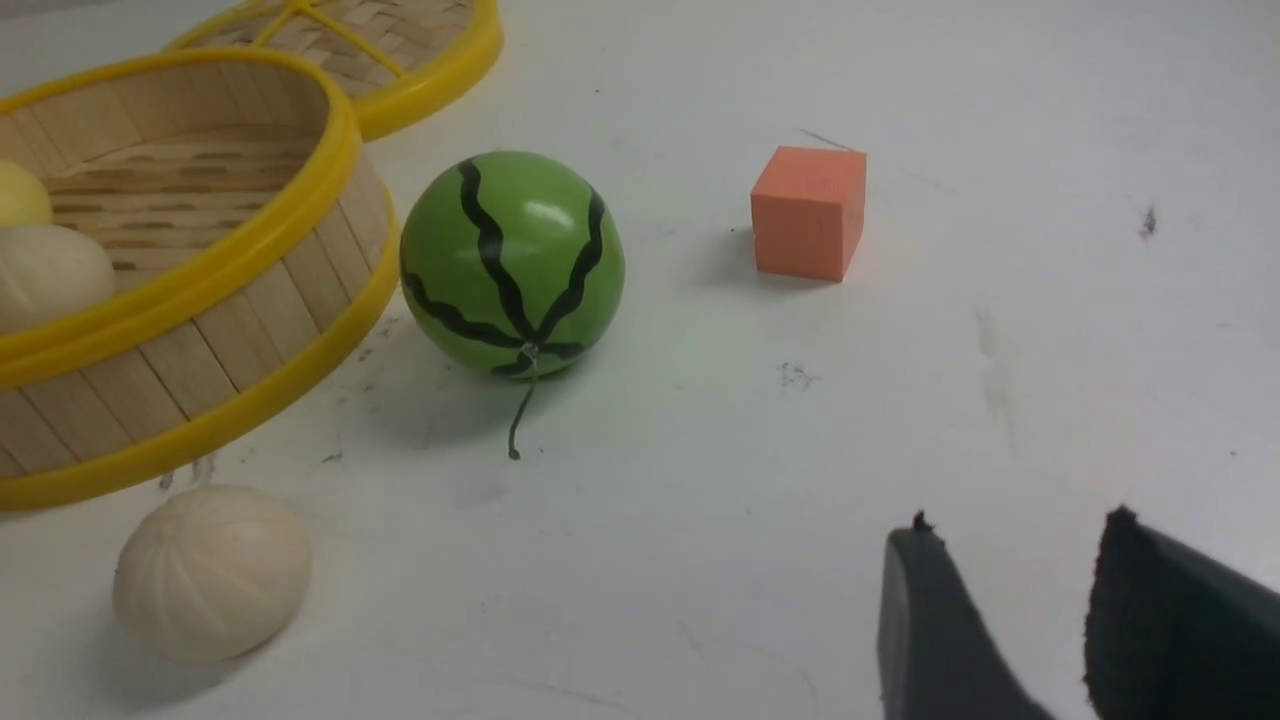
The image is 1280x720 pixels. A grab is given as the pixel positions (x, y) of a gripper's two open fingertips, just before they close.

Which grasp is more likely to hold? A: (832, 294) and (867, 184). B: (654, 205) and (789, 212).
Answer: A

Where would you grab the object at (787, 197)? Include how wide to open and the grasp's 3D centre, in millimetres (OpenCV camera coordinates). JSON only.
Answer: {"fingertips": [[742, 224], [888, 240]], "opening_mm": 58, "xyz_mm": [60, -56, 354]}

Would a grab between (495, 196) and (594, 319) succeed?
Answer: Yes

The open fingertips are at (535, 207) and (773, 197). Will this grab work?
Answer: No

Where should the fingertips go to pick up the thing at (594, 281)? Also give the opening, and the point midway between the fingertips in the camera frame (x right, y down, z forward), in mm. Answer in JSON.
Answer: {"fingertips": [[386, 306], [626, 213]], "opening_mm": 87, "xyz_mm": [-51, -40, 308]}

